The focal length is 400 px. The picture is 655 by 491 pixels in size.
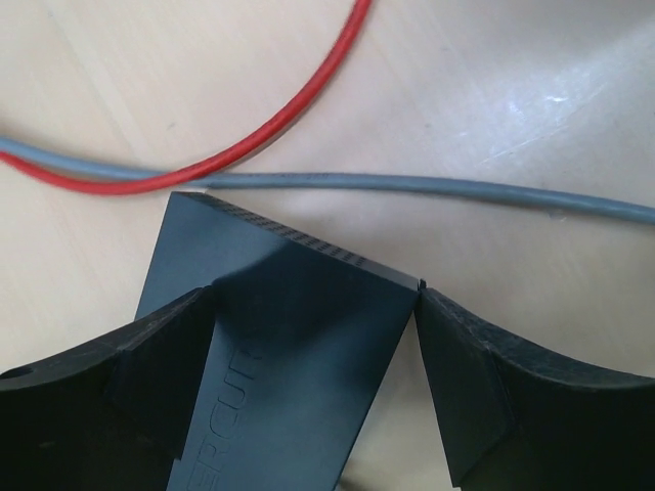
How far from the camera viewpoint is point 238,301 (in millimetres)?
144

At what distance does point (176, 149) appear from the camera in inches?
6.76

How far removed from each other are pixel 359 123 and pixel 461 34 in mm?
48

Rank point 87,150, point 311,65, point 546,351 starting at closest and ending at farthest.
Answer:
point 546,351 → point 311,65 → point 87,150

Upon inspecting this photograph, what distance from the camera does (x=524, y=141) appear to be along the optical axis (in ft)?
0.475

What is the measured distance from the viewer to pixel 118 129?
0.176 meters

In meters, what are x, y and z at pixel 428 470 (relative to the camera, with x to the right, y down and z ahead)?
(0.042, 0.093, 0.169)

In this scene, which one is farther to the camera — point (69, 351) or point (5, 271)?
point (5, 271)

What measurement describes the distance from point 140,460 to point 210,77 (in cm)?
14.1

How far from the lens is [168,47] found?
0.166 m

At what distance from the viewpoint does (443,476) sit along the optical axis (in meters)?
0.168

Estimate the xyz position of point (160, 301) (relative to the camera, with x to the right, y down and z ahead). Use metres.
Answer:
(-0.065, 0.019, 0.151)

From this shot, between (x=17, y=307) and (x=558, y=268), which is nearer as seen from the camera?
(x=558, y=268)

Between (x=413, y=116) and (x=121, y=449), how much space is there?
0.138m

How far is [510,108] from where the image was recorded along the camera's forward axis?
0.144 m

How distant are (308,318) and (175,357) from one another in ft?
0.150

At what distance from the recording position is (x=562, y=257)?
14.7 centimetres

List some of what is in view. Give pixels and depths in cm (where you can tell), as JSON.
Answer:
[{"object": "red cable", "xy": [284, 118]}, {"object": "black switch", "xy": [287, 338], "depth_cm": 14.3}]
